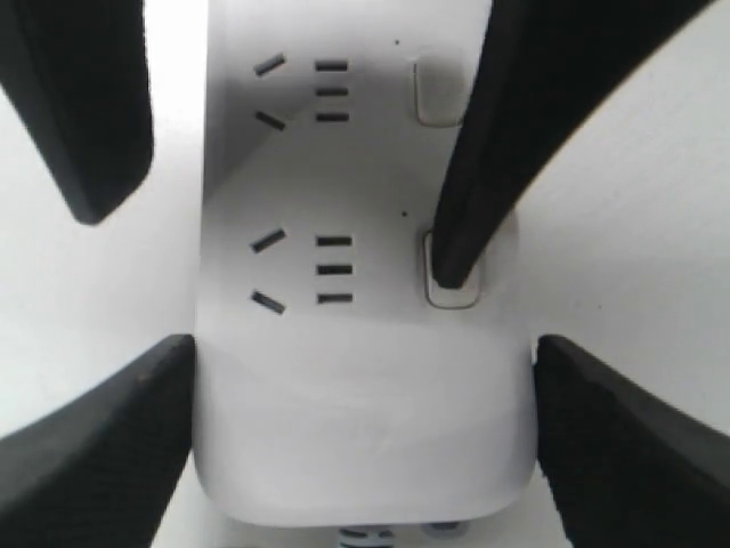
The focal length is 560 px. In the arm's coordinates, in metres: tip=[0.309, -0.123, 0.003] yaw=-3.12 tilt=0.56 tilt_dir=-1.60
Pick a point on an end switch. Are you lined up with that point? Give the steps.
End switch: at (454, 293)
Spot straight below the gripper: (370, 398)
Offset right in the picture ≈ 0.017 m
Offset up in the picture ≈ 0.022 m
Picture right, in the arm's axes = (cos(yaw), sin(yaw)) = (cos(-3.12), sin(-3.12)) = (-1.000, -0.022)
Picture up, in the arm's axes = (-sin(yaw), cos(yaw)) = (0.022, -1.000)
Move = offset right · picture right + offset up · picture up = 0.017 · (-1.000, -0.022) + 0.022 · (0.022, -1.000) = (-0.017, -0.022) m
Goal = tip + move = (0.309, -0.123) + (-0.017, -0.022) = (0.292, -0.145) m
Length of the move = √((-0.017)² + (-0.022)²) = 0.028 m
Lined up (within 0.02 m)? 0.028 ≥ 0.02, so no
